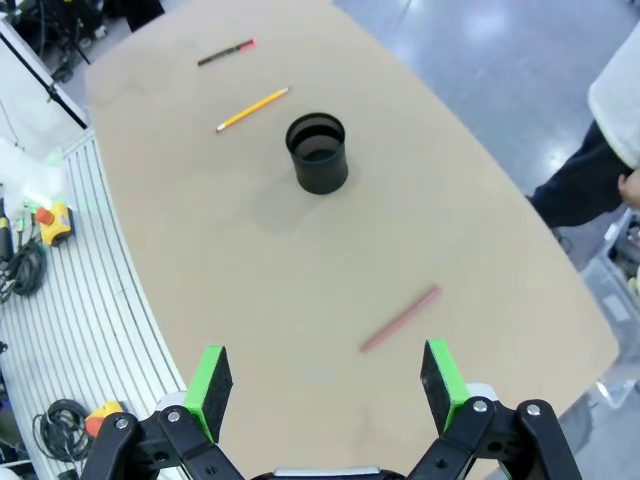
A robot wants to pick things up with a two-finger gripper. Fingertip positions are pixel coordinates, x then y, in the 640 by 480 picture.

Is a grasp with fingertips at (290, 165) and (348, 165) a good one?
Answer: Yes

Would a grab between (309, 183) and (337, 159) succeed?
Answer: No

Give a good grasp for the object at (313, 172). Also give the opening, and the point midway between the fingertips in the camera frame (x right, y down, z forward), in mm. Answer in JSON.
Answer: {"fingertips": [[289, 169], [352, 162]], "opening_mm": 89, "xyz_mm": [0, -116, 494]}

